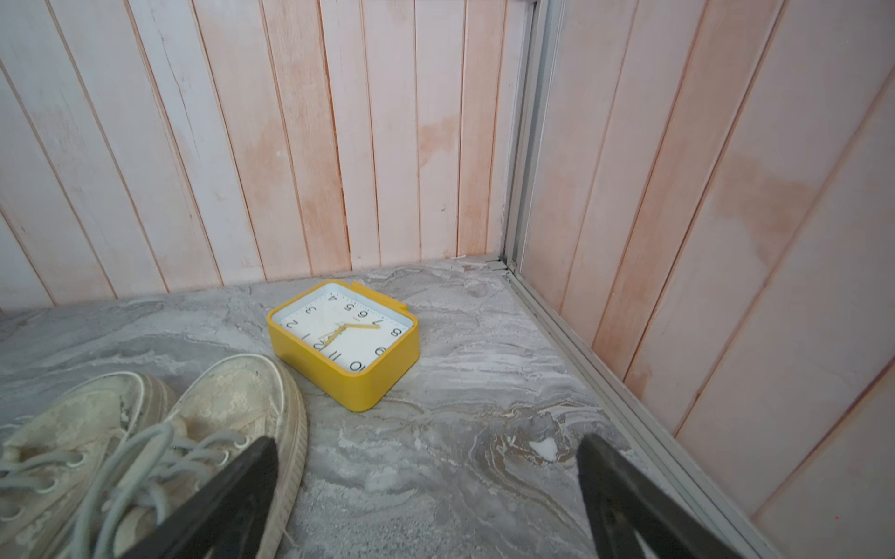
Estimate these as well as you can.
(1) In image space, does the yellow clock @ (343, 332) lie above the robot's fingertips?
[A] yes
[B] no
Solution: [A]
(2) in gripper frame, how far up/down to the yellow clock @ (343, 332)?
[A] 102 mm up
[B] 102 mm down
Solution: [B]
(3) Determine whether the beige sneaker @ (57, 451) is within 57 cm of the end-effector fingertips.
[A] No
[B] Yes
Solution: [B]
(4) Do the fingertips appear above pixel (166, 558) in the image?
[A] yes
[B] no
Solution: [A]
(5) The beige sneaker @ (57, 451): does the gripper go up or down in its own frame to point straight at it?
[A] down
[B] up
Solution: [A]
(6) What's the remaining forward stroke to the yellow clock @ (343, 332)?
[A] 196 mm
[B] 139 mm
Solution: [A]
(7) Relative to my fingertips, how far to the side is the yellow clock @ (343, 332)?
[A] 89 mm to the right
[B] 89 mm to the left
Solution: [B]
